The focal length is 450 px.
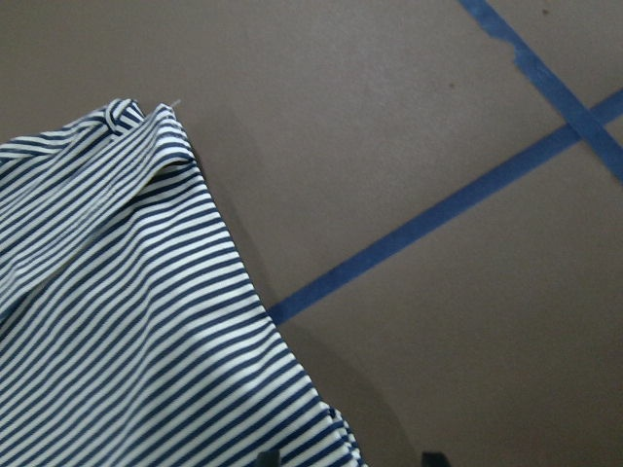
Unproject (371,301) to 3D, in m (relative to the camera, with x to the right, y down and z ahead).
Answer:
(0.027, 0.032, 0.211)

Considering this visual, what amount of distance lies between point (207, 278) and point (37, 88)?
20.6cm

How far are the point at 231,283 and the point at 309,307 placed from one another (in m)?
0.040

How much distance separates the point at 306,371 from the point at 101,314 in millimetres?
114

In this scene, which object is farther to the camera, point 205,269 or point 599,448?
point 205,269

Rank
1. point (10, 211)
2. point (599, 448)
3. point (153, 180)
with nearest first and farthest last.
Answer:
1. point (599, 448)
2. point (153, 180)
3. point (10, 211)

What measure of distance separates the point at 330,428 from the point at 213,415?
5.3 centimetres

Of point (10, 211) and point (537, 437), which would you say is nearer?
point (537, 437)

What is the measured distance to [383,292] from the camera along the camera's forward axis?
21.0cm

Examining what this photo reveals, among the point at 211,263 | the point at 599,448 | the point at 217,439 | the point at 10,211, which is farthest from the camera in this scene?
the point at 10,211

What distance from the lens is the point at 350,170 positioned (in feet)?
0.750

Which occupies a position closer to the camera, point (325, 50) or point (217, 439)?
point (217, 439)

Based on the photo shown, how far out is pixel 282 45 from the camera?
0.850ft

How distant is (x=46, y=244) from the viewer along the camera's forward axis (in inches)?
10.35

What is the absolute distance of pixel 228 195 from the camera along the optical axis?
247 mm

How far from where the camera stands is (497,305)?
0.194 m

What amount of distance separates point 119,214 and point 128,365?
0.081 meters

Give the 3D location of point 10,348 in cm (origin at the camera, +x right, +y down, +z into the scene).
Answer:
(-17.2, 6.6, 25.4)

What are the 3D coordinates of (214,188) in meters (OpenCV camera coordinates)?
(-0.054, -0.024, 0.250)

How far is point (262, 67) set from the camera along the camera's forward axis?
0.260 meters

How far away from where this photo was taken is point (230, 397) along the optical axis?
19.9 centimetres

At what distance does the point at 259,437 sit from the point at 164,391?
5.1 centimetres

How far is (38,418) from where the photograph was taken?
240 millimetres
